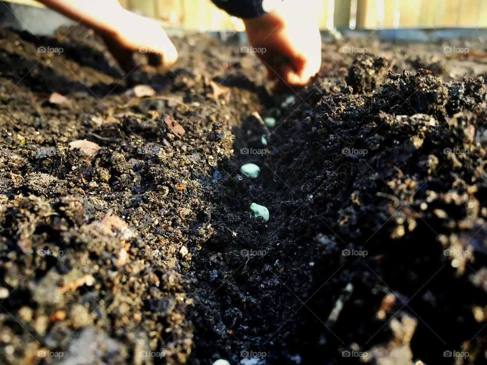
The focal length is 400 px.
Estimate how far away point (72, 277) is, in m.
0.161
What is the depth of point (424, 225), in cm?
16.4
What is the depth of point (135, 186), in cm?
21.6
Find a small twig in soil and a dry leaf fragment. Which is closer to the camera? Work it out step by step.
Small twig in soil: pixel (145, 99), depth ≈ 29.0 cm
Dry leaf fragment: pixel (111, 227), depth ≈ 18.6 cm
Compare the depths: 18.6 < 29.0
Answer: dry leaf fragment
